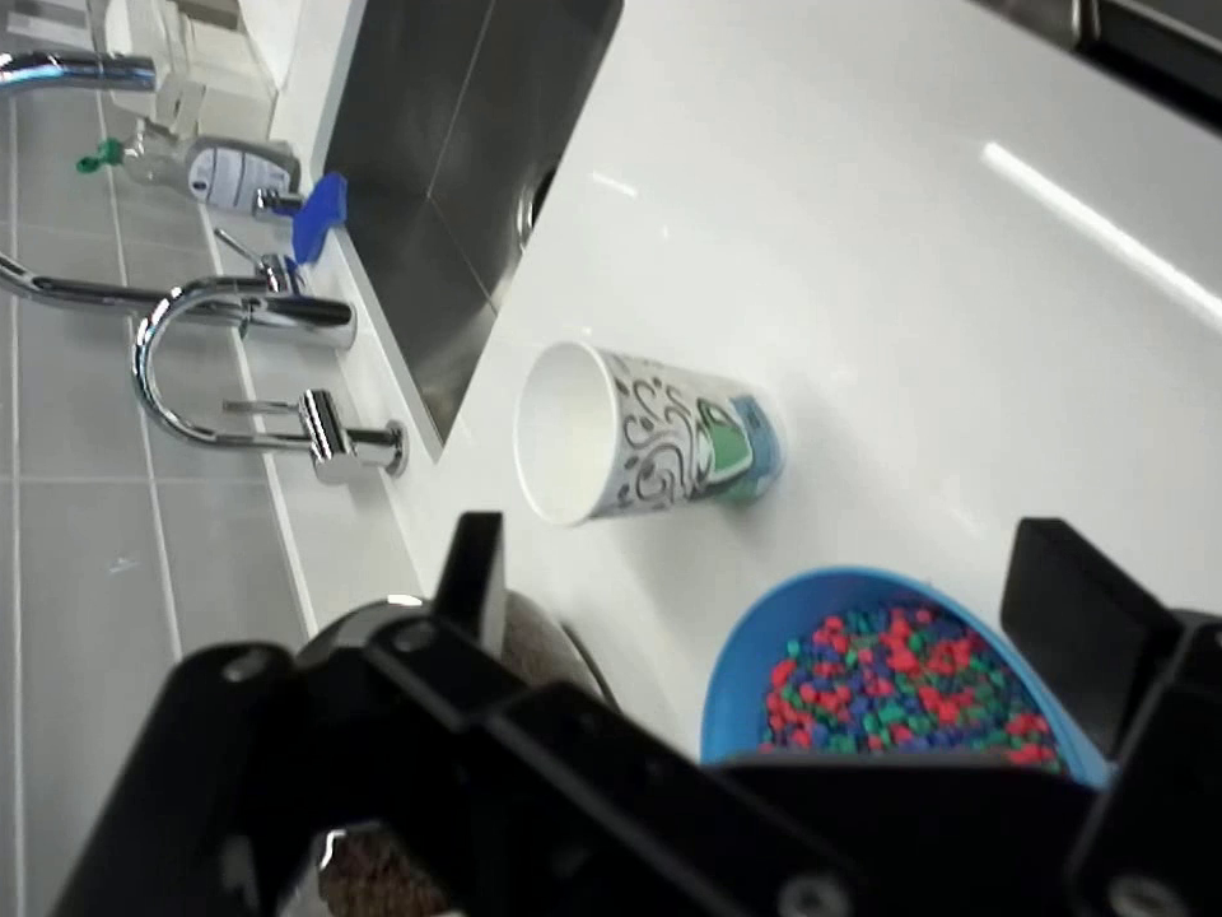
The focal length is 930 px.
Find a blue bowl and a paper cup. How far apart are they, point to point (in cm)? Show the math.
Blue bowl: pixel (830, 590), depth ≈ 36.5 cm
Paper cup: pixel (643, 434), depth ≈ 40.1 cm
Offset in the image plane ≈ 9.4 cm
Depth offset = 40.1 - 36.5 = 3.6 cm
Total distance = √(offset in the image plane² + depth offset²) = √(9.4² + 3.6²) = 10.1 cm
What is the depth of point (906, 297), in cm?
40.7
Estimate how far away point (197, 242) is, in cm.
112.6
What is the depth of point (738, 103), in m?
0.50
